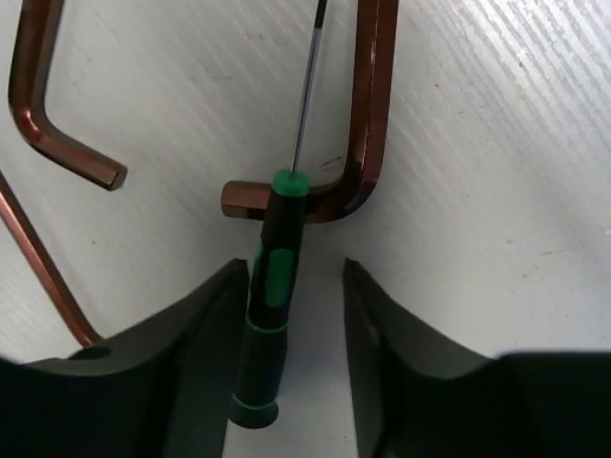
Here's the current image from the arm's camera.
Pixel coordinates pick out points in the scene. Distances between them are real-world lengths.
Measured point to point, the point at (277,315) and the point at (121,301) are 6.7cm apart.
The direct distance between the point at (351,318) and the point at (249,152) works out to 5.6cm.
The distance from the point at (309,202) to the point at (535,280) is 7.2cm.
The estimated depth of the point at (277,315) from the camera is 13.8cm.
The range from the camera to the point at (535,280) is 13.7cm.
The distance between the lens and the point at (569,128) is 11.8cm.
